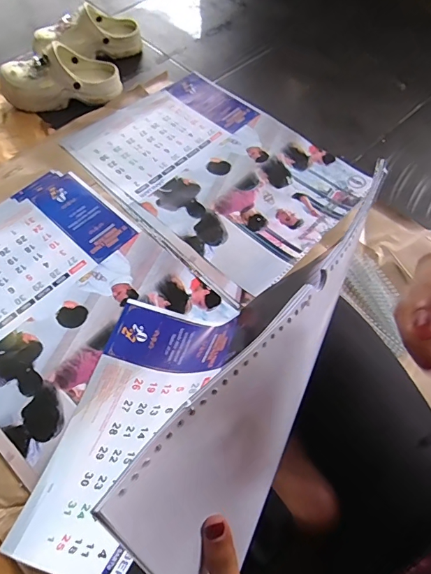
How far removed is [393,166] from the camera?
0.92 metres

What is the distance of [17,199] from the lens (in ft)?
2.56

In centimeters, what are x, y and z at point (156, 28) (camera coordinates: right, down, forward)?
(-16.0, -69.8, 107.9)

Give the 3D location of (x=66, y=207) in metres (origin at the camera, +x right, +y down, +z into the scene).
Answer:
(-0.290, -0.155, 0.776)

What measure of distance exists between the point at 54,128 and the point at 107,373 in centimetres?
57.0

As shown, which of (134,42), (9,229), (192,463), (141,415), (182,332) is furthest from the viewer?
(134,42)

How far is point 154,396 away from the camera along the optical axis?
58.3 cm

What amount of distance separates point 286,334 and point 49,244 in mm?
604

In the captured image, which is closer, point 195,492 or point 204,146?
point 195,492

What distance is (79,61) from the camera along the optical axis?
2.996 ft

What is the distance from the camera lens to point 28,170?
81.9 cm

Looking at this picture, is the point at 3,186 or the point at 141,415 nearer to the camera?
the point at 141,415

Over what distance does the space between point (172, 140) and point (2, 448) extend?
66.3 centimetres

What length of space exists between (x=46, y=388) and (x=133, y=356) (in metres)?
0.14

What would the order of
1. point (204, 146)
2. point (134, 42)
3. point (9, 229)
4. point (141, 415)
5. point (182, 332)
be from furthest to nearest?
point (134, 42) > point (204, 146) > point (9, 229) > point (182, 332) > point (141, 415)

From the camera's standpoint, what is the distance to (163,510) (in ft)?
0.71

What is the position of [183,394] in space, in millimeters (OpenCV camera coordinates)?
(-45, 150, 558)

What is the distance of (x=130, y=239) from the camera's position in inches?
29.33

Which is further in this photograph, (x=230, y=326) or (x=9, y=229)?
(x=9, y=229)

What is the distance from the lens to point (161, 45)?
1.05 m

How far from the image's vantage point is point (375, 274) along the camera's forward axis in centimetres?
71.0

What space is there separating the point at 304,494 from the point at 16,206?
2.294ft

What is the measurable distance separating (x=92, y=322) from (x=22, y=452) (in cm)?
21.1
